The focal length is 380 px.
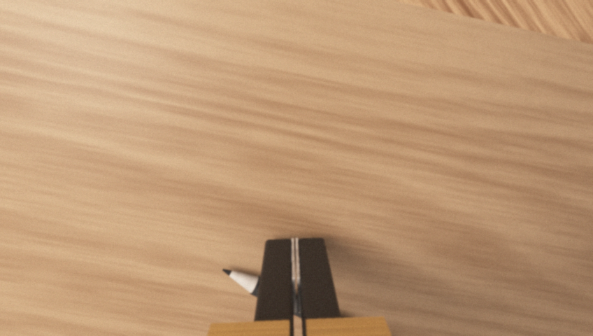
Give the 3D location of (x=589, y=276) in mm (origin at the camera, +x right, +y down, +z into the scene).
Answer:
(132, 49, 174)

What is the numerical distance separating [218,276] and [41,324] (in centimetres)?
8.5

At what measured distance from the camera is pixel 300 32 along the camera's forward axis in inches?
5.79

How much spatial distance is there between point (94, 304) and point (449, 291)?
0.527ft

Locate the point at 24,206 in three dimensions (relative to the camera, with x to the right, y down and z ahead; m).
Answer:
(-0.114, 0.016, 0.162)

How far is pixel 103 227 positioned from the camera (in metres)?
0.165

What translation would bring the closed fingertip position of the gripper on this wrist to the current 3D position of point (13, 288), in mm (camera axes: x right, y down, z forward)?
(-125, 18, 8)

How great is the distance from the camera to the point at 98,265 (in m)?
0.169

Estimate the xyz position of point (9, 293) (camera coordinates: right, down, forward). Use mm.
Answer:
(-128, 56, 172)

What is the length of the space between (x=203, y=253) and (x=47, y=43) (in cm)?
10.3

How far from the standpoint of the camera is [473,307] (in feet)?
0.581

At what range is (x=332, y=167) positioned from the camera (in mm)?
160

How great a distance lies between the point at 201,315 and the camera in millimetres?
176

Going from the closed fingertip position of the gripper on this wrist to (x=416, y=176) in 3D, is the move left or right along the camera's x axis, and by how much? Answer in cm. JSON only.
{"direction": "right", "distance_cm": 5.1}

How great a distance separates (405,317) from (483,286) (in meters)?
0.038

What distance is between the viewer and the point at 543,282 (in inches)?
6.86

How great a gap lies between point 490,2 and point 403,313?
136mm

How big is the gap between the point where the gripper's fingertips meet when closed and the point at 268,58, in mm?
80

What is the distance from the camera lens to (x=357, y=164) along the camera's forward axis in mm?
160

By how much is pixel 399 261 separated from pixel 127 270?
4.74 inches

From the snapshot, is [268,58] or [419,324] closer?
[268,58]

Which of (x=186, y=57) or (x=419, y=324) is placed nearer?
(x=186, y=57)

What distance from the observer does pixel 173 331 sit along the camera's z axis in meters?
0.178

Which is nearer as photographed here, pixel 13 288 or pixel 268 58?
pixel 268 58

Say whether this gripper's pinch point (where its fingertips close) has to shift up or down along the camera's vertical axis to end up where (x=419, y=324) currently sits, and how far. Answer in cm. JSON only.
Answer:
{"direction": "down", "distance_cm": 3.7}
